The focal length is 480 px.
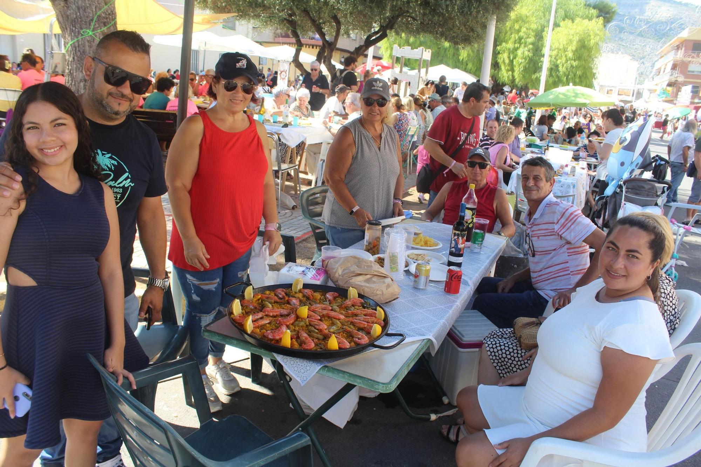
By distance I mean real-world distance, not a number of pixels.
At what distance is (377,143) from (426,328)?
1.67 m

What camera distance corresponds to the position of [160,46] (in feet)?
93.0

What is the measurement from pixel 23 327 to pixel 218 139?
4.30ft

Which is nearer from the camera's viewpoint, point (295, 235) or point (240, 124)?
point (240, 124)

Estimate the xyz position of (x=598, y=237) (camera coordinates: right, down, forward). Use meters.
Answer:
(1.65, 0.02, 3.16)

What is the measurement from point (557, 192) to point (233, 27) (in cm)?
2743

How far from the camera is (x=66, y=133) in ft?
5.48

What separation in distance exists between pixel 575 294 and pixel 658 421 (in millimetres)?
699

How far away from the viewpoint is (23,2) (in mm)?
8484

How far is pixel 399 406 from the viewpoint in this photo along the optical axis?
10.4 ft

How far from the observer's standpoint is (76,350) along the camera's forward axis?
1.76 meters

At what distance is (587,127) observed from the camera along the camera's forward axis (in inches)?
804

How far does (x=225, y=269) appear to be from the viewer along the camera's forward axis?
279 centimetres

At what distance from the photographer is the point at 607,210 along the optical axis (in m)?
7.09

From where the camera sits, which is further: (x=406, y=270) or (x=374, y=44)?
(x=374, y=44)

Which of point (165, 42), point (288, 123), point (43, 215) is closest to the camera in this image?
point (43, 215)

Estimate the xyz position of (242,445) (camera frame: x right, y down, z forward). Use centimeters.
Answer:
(-44, 86, 194)

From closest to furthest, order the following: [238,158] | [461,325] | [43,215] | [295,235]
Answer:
[43,215] < [238,158] < [461,325] < [295,235]

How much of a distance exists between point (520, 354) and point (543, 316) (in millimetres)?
540

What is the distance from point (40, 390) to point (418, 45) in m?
35.6

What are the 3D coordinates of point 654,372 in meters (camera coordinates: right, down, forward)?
(1.44, 0.66, 2.26)

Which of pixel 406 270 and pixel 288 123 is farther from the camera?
pixel 288 123

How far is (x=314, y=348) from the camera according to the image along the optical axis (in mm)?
1856
